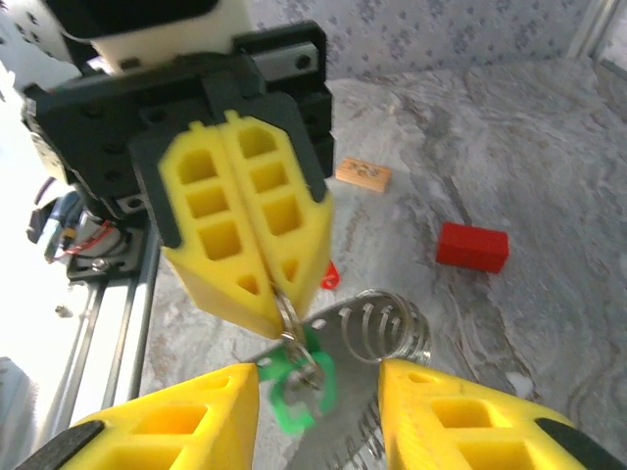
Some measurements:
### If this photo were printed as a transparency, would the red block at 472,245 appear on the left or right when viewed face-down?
Left.

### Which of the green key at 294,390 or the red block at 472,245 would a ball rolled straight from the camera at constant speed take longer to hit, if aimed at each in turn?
The red block.

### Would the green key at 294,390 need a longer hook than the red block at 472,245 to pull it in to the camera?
No.

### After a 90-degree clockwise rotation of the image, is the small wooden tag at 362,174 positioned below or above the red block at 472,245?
Above.

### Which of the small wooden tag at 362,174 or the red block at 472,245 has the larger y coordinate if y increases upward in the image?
The small wooden tag.

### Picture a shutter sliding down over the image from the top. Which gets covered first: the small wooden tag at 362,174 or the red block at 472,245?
The small wooden tag.

